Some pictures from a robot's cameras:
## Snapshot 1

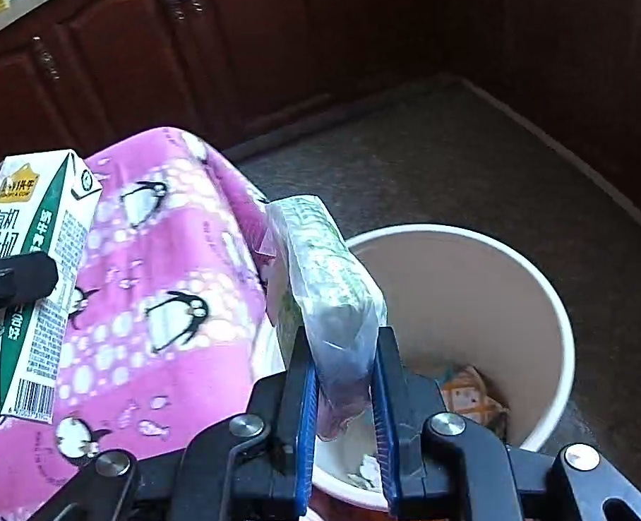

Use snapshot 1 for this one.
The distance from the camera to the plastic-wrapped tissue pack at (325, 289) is 4.3 inches.
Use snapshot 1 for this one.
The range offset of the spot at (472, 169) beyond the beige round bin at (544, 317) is 32.2 inches.
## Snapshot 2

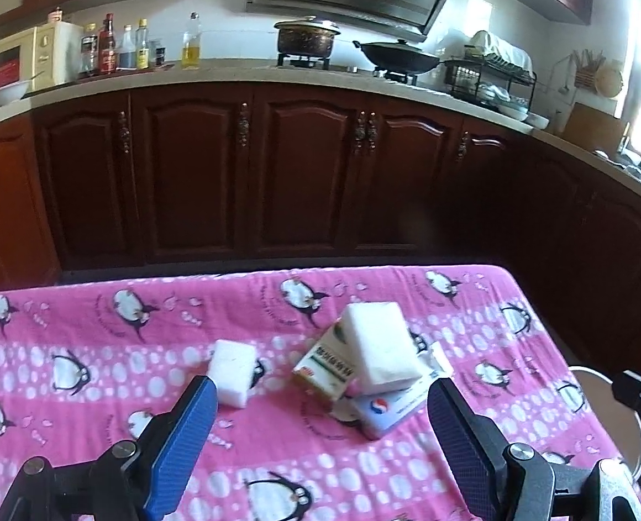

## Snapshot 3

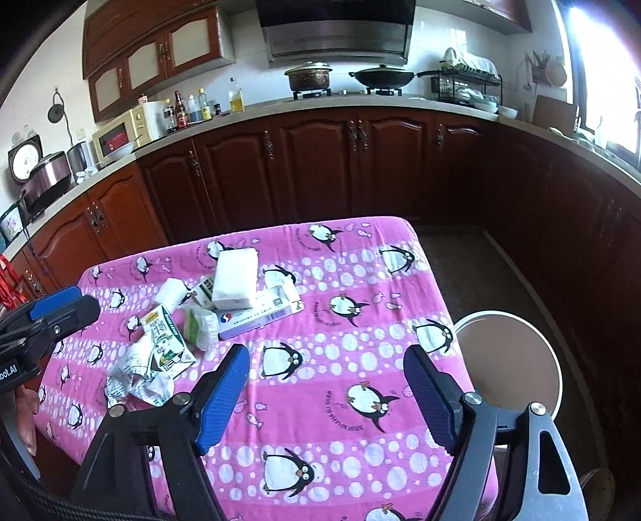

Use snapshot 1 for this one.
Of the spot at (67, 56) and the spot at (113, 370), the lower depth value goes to the spot at (113, 370).
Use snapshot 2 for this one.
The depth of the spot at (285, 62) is 48.0 inches.
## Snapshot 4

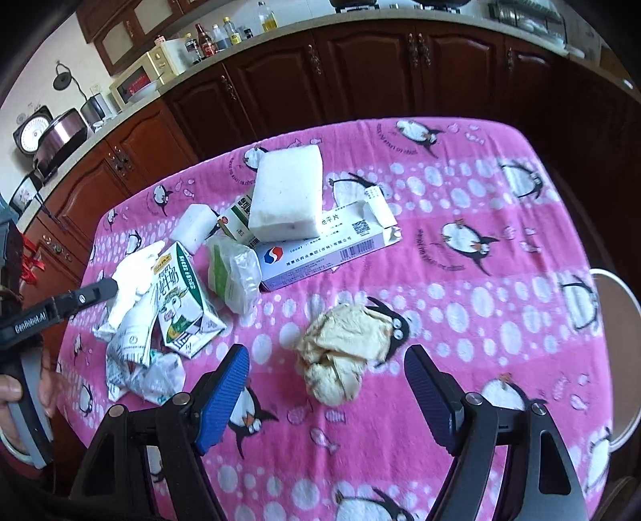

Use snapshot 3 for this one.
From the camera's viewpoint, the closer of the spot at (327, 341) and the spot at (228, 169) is the spot at (327, 341).
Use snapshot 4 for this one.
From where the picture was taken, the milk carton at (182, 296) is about 7.4 inches away.
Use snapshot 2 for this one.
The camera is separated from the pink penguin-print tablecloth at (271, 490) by 9.0 inches.
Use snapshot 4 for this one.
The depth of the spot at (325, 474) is 4.9 inches.
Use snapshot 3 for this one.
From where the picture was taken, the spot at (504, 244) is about 44.4 inches away.
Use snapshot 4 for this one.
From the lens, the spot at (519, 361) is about 5.0 inches away.
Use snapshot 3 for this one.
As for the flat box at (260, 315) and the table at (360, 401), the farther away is the flat box.
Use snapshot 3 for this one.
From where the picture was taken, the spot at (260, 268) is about 16.0 inches away.
